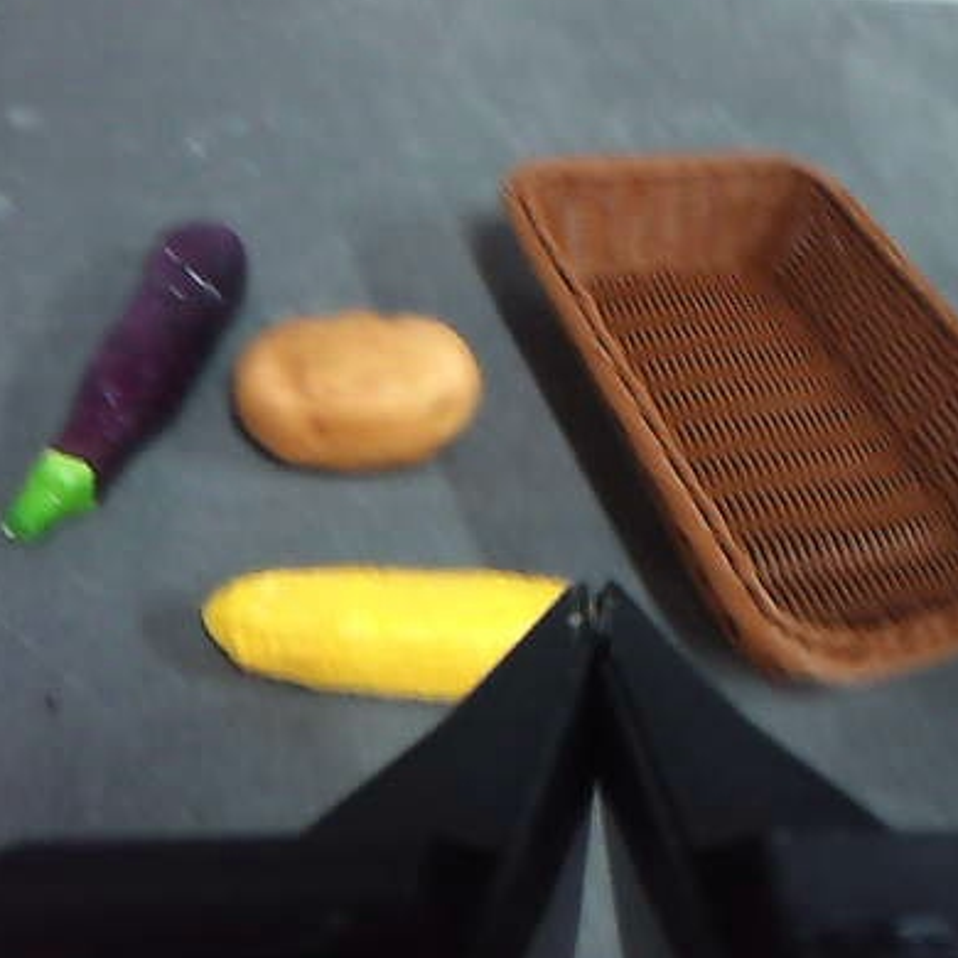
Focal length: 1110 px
Which way should the basket at column 821, row 394 slide to get closer to the centre of the photo, left or right?
Answer:
Left.
Turn this photo upside down. Is the gripper then to the right or left of the corn?
Answer:
Left.
